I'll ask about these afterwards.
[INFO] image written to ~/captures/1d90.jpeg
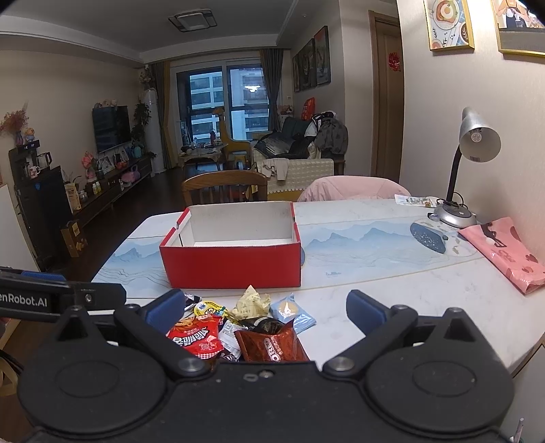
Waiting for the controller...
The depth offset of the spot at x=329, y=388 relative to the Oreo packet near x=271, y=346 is -11.1 inches.
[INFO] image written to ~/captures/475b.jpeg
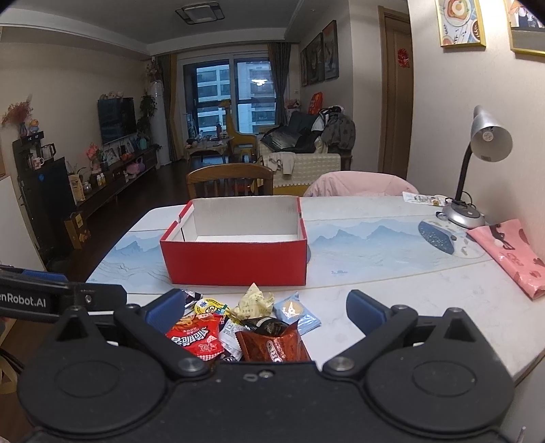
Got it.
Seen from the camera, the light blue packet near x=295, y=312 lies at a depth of 16.4 inches.
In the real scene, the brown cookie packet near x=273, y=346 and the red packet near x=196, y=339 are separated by 4.3 inches, point to point.
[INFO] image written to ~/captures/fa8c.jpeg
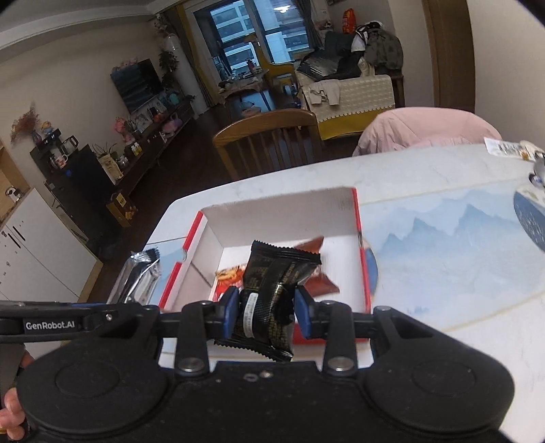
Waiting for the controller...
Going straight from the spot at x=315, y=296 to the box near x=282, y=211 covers 6.0 inches.
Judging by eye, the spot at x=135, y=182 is 102.8 inches from the camera.
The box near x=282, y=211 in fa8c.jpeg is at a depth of 17.1 inches.
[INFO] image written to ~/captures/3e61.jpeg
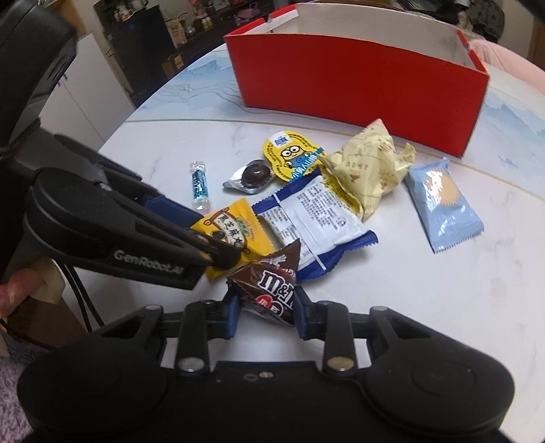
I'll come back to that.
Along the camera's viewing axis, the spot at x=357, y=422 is 1.5 inches out.
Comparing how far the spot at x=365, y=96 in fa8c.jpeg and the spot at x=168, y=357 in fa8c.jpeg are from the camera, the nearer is the spot at x=168, y=357 in fa8c.jpeg.
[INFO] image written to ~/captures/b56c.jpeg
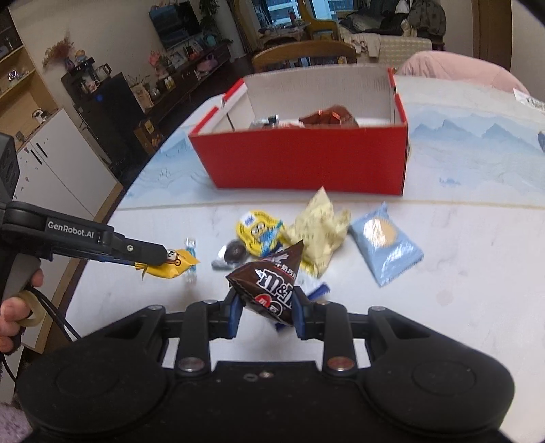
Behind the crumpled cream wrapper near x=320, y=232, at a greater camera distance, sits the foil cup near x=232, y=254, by 2.0 inches.
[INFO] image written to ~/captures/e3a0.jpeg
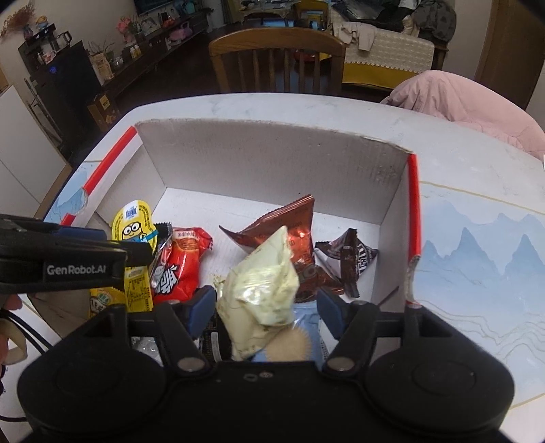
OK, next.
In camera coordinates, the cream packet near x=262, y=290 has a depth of 5.1 inches.
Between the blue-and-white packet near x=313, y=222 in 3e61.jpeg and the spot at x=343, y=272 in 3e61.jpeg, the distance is 1.7 inches.
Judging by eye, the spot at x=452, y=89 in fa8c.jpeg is 60.9 inches from the camera.
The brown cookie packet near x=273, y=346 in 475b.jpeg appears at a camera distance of 12.4 inches.
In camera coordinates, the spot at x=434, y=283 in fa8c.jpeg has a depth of 12.9 inches.
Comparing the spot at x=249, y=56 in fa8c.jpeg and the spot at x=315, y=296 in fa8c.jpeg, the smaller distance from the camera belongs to the spot at x=315, y=296 in fa8c.jpeg.
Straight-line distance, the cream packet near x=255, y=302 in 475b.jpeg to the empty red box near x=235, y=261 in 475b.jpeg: 3.9 inches.
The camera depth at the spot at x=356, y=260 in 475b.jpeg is 22.1 inches.
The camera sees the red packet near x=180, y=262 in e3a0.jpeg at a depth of 8.9 inches.
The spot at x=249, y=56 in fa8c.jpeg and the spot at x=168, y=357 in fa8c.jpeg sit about 204.3 inches from each other.
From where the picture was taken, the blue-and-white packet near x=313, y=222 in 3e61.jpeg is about 7.2 inches away.
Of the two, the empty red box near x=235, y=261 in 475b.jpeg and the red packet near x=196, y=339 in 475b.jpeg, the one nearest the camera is the red packet.
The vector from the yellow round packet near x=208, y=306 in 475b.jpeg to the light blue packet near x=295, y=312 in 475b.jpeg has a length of 6.1 inches.
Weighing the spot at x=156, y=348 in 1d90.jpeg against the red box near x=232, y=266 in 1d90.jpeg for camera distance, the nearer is the spot at x=156, y=348 in 1d90.jpeg.
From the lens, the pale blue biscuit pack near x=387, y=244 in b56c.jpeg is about 9.9 inches away.
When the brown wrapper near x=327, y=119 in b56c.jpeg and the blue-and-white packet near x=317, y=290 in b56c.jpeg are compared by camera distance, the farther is the brown wrapper.
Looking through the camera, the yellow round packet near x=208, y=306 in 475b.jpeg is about 17.2 inches away.
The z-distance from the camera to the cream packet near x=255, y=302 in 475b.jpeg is 15.8 inches.
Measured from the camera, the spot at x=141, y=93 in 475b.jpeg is 158.1 inches away.
